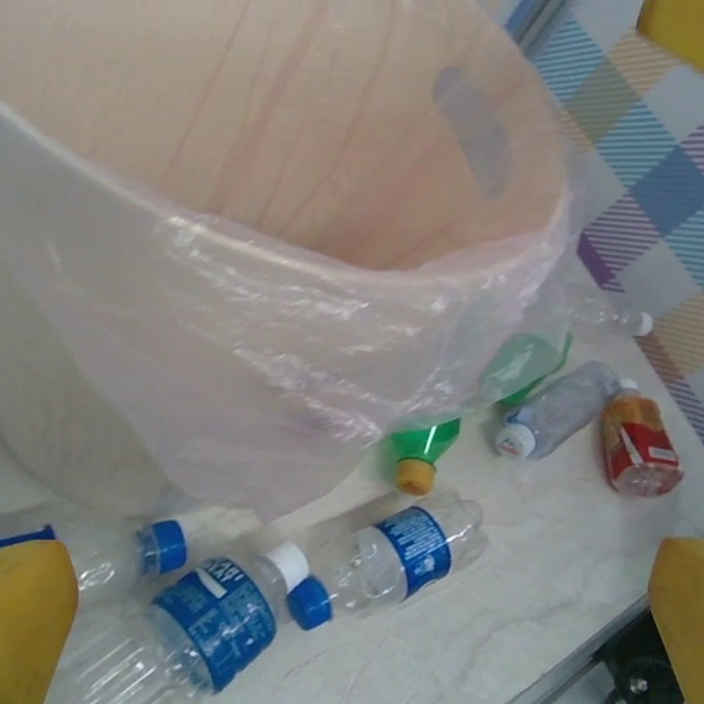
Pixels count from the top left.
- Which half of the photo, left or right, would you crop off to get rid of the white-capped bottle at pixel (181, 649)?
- left
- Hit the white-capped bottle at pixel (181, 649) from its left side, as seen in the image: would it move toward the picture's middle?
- yes
